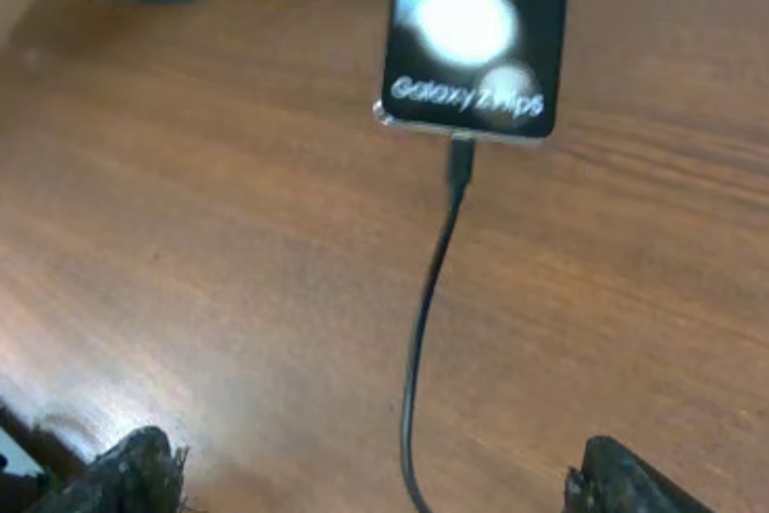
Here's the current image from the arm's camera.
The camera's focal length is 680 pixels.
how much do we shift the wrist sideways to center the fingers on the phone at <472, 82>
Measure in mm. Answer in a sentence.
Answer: Compared with the fingertips, the phone at <472, 82> sits off to the side by 36 millimeters right.
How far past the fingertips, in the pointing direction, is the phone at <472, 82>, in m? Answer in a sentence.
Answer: The forward offset of the phone at <472, 82> from the gripper's fingertips along the approach axis is 0.198 meters.
